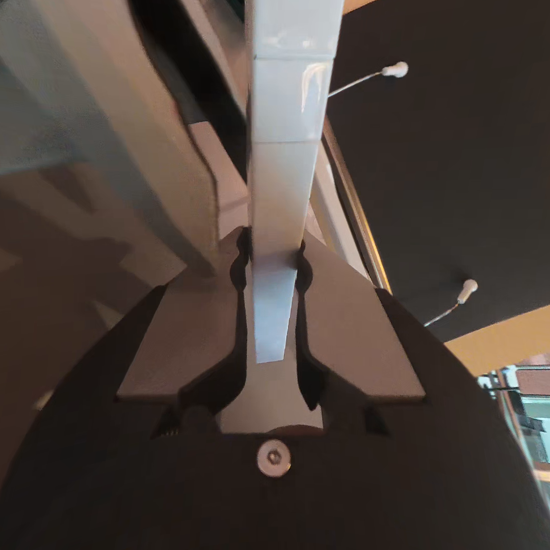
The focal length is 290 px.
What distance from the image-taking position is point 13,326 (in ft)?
0.429

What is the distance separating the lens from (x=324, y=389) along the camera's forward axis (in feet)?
0.238

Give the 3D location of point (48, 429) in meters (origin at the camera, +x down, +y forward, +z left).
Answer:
(0.030, 0.059, 0.044)

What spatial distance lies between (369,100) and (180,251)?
0.225m

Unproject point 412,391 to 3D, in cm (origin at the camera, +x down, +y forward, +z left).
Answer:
(2.5, 6.7, -3.0)

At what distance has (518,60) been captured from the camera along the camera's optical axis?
0.223 metres

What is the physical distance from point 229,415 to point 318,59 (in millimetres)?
218

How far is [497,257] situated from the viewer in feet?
0.830

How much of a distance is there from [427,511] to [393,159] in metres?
0.242

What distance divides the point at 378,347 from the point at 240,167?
0.320ft

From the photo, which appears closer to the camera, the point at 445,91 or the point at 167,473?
the point at 167,473

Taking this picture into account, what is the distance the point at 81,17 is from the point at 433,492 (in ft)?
0.318

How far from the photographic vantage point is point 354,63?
222 millimetres

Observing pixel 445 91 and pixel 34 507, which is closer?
pixel 34 507

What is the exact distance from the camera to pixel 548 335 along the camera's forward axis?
0.268 meters

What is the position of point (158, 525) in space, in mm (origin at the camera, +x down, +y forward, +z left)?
(36, 45, 17)

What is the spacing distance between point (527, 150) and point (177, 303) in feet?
0.990

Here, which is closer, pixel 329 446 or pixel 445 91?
pixel 329 446

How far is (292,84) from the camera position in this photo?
0.225 feet

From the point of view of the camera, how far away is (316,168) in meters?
0.221

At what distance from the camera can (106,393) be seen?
2.55 inches
